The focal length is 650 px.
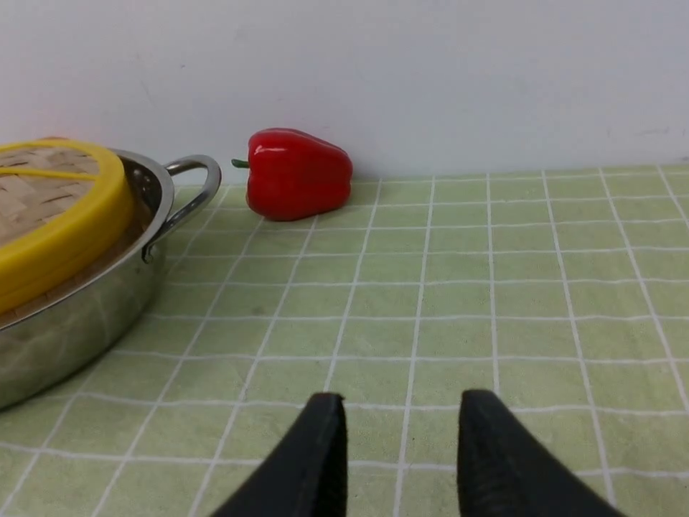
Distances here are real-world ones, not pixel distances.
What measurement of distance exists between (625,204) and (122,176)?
371 millimetres

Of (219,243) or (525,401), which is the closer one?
(525,401)

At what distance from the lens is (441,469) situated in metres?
0.310

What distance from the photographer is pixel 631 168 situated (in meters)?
0.553

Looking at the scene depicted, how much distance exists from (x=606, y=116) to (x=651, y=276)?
0.560 ft

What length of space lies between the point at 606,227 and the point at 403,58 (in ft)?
0.679

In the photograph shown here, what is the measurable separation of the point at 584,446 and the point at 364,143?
0.344m

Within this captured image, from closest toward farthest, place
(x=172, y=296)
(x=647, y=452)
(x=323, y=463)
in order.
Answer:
(x=323, y=463)
(x=647, y=452)
(x=172, y=296)

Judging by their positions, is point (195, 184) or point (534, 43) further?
point (195, 184)

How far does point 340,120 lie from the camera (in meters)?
0.567

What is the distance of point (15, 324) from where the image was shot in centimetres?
33.6

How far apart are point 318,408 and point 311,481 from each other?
0.077 ft

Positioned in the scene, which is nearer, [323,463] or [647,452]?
[323,463]

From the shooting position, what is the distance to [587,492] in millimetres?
79

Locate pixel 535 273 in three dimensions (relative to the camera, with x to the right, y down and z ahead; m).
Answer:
(0.131, 0.010, 0.441)

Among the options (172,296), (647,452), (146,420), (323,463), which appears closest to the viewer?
(323,463)

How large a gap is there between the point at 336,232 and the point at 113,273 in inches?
7.72

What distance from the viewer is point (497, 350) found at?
1.242ft

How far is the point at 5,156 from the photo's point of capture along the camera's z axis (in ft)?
1.558

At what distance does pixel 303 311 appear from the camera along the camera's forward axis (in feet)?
1.440

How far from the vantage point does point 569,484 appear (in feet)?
0.266

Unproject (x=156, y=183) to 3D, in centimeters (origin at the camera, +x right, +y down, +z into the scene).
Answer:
(-12.8, -5.1, 45.2)

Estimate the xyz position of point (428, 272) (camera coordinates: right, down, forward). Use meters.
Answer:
(0.059, 0.010, 0.459)
